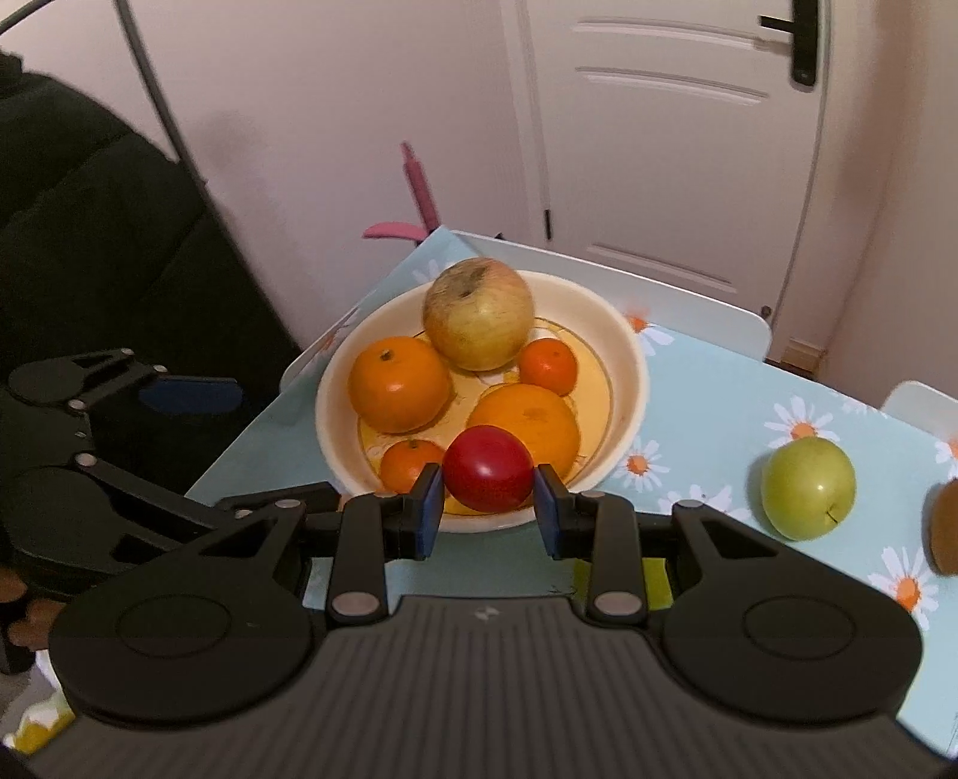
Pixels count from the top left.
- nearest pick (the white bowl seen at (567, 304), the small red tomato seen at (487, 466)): The small red tomato
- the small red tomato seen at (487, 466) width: 2.9 centimeters
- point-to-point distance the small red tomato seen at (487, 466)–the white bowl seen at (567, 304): 19.6 centimeters
